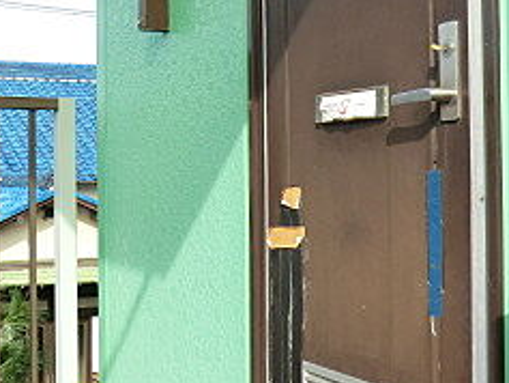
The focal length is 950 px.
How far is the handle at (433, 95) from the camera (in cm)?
171.3
